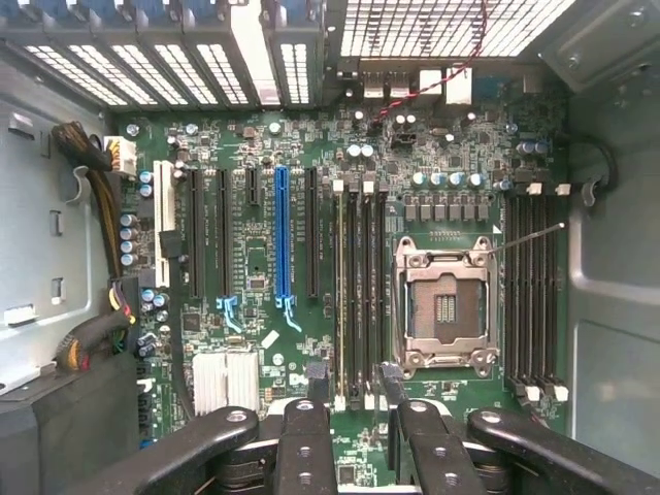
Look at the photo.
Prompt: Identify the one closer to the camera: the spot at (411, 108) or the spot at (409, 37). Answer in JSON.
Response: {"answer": "spot at (409, 37)"}

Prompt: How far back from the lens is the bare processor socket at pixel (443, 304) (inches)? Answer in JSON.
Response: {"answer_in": 11.5}

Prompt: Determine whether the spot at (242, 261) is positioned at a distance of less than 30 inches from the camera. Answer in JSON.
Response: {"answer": true}

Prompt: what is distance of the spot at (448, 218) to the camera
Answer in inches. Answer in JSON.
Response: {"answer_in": 11.5}

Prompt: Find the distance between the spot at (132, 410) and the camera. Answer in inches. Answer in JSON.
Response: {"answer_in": 10.3}

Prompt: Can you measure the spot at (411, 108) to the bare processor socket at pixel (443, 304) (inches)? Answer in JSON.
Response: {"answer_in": 5.6}

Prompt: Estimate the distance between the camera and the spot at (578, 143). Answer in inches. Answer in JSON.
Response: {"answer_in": 11.3}

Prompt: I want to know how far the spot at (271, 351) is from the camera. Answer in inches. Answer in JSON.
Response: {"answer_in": 11.6}

